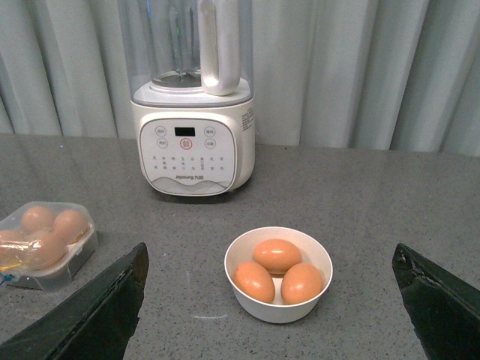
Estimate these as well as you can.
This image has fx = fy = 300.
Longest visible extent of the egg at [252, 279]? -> Approximately 4.9 cm.
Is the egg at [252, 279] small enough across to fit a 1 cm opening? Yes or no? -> No
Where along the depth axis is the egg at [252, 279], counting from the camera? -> The egg at [252, 279] sits about 31.3 cm away.
